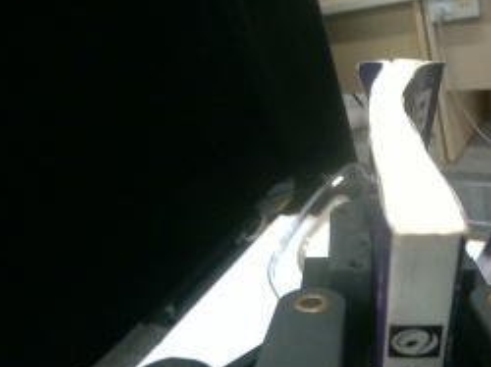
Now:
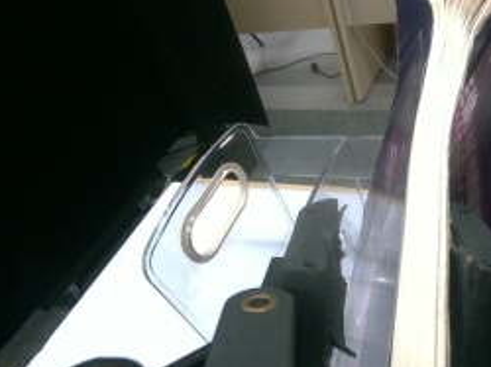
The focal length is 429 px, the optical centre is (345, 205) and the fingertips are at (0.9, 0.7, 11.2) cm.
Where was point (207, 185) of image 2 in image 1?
[315, 220]
